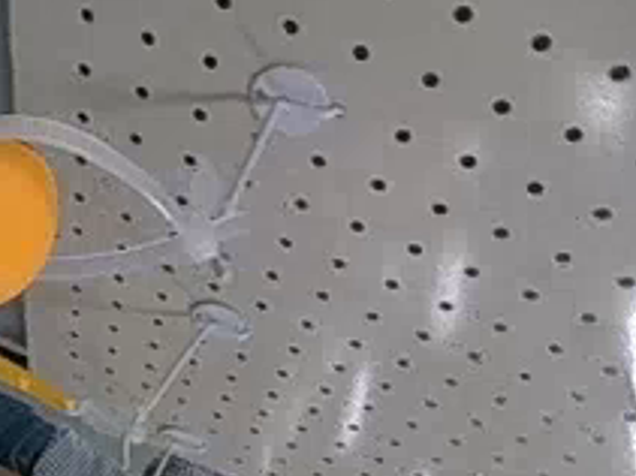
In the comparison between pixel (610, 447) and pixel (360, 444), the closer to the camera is pixel (610, 447).
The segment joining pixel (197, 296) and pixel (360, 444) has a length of 161 millimeters.
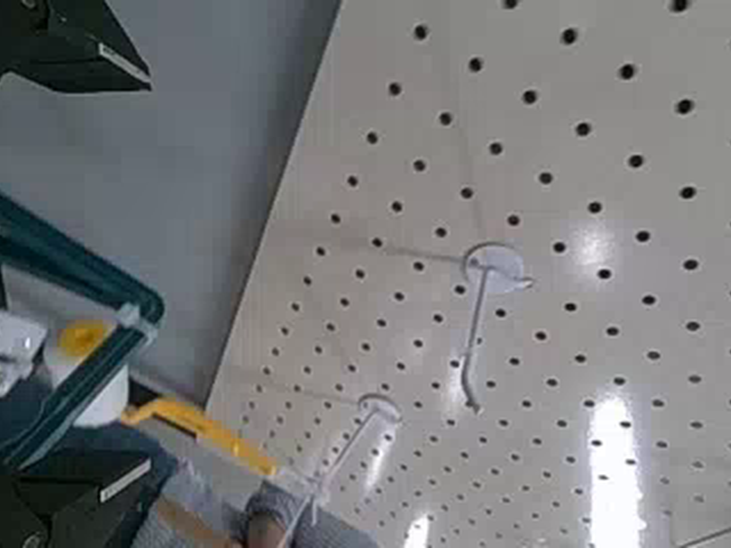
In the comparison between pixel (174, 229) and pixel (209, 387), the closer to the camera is pixel (174, 229).
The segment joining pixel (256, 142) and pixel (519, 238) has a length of 178 millimeters.
